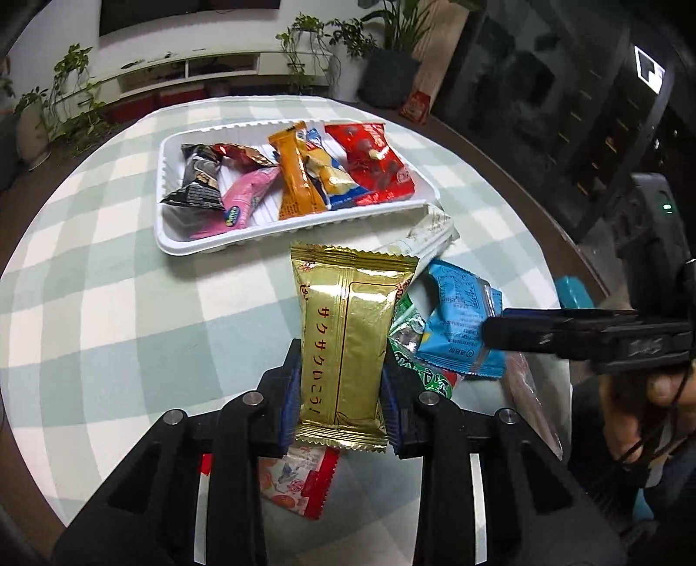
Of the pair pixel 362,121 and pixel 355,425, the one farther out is pixel 362,121.
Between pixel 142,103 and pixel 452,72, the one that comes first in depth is pixel 142,103.
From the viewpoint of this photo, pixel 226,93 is 150.4 cm away.
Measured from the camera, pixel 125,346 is 13.5 cm away.
